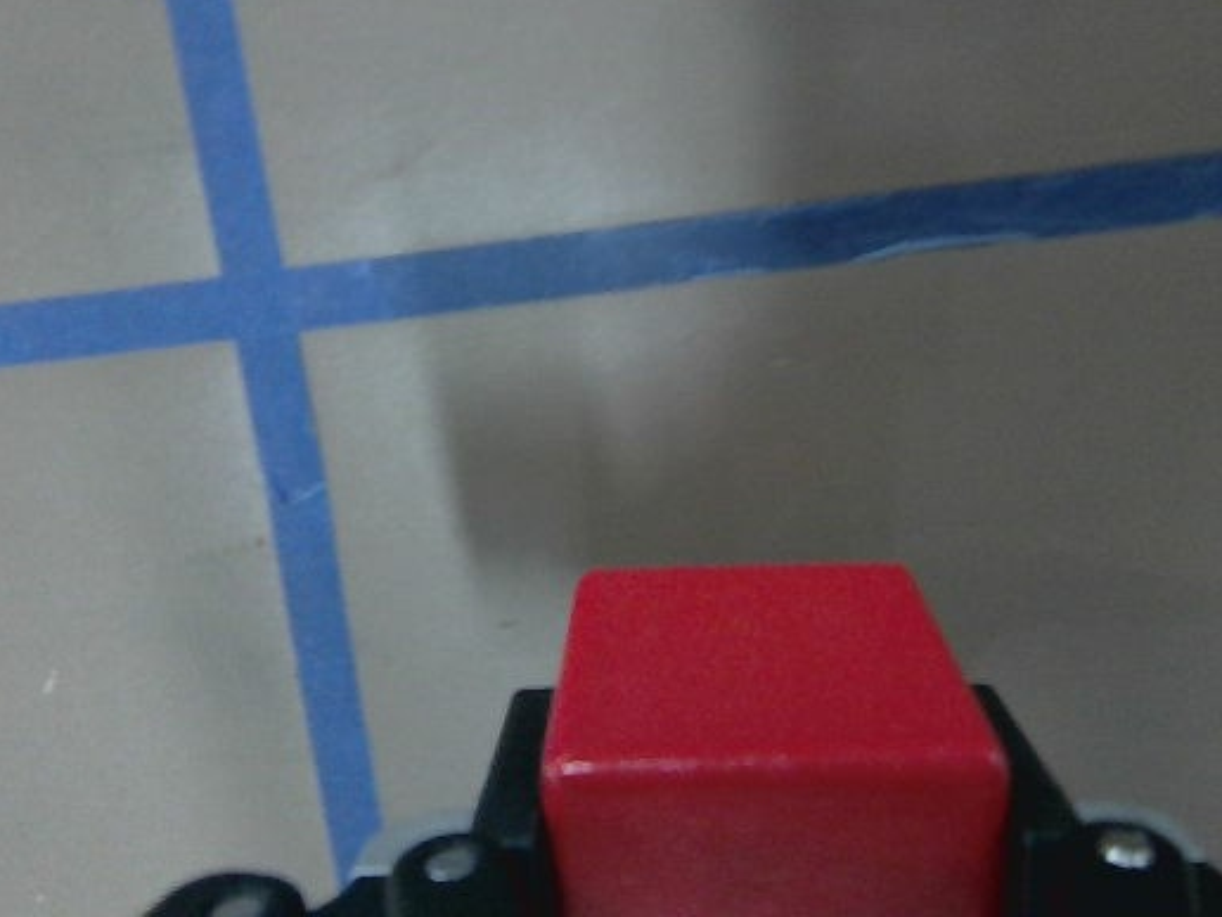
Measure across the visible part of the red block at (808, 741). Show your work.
True span ≈ 5.1 cm
Edges: (548, 741), (995, 741)
Span in pixels = 995 - 548 = 447 px
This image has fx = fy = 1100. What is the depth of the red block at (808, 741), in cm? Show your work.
Distance = focal length · true span / span in pixels = 1100 · 5.1 / 447 = 12.6 cm
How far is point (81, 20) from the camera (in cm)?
16.4
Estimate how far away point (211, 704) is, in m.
0.19
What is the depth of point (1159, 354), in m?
0.17
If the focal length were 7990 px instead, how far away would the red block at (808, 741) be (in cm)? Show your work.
Distance = focal length · true span / span in pixels = 7990 · 5.1 / 447 = 91.2 cm
